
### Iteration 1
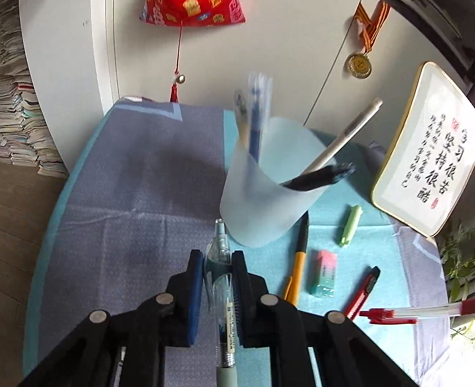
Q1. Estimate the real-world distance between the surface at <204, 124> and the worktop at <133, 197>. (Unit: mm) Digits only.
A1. 144

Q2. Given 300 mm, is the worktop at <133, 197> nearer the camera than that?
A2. yes

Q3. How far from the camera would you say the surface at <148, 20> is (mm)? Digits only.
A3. 310

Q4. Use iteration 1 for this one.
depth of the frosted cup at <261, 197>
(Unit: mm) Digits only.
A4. 145

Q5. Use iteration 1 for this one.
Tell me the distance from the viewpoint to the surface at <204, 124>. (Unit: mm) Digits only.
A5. 289


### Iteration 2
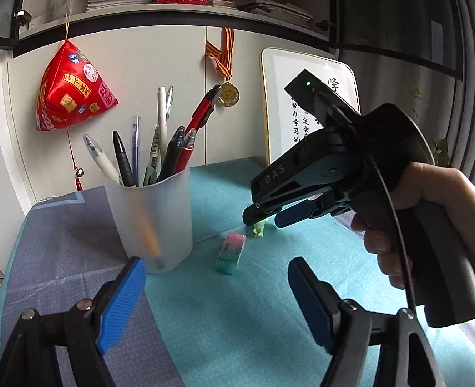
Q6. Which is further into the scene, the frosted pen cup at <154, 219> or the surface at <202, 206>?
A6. surface at <202, 206>

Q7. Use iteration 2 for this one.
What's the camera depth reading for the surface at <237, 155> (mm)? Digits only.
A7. 680


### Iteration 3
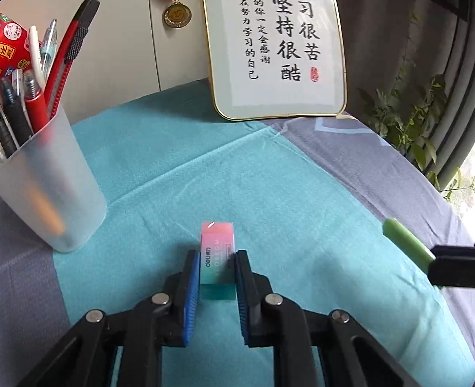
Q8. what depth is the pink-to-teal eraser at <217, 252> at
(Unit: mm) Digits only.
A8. 119


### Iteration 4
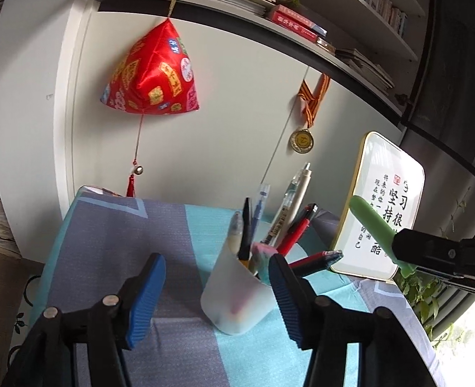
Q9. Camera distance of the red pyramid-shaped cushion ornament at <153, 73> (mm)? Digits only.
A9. 265

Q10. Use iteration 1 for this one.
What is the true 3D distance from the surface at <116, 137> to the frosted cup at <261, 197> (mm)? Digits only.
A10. 208

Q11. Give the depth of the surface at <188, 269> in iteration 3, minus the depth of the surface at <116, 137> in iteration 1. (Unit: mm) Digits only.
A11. -143

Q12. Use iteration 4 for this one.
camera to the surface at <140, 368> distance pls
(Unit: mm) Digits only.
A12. 126

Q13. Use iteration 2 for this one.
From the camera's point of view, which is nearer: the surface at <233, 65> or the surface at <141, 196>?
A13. surface at <141, 196>

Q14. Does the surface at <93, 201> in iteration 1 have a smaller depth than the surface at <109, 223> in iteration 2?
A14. yes

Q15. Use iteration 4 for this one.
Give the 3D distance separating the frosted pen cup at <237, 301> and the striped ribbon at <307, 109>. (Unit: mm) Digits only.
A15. 496

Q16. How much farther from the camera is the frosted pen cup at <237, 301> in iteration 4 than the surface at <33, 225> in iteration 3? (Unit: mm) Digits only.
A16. 65

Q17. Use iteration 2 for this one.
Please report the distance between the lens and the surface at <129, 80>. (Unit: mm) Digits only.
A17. 424

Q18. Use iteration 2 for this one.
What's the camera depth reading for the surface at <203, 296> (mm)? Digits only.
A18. 172

